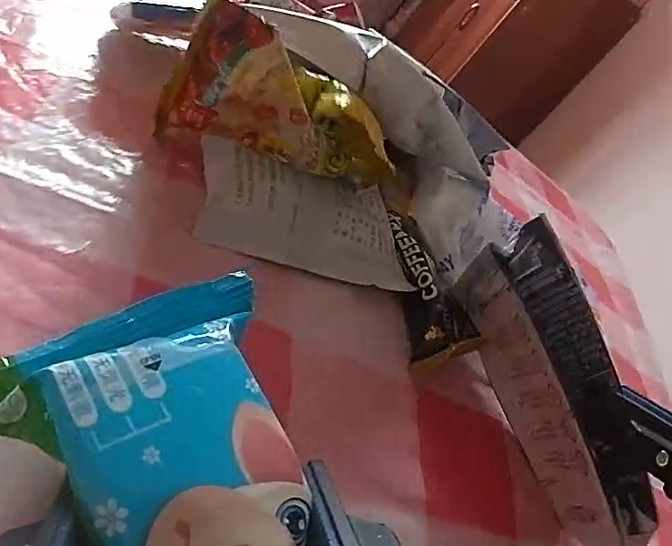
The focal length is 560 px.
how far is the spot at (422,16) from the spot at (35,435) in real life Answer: 2331 mm or so.
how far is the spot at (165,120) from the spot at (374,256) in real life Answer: 102 mm or so.
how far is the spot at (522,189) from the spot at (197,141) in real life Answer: 334 mm or so.
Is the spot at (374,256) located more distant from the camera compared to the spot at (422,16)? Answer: No.
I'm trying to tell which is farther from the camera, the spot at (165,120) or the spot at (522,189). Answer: The spot at (522,189), I'd say.
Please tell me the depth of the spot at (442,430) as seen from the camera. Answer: The camera is 211 mm from the spot at (442,430).
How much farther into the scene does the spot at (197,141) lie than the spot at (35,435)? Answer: Close to 136 mm.
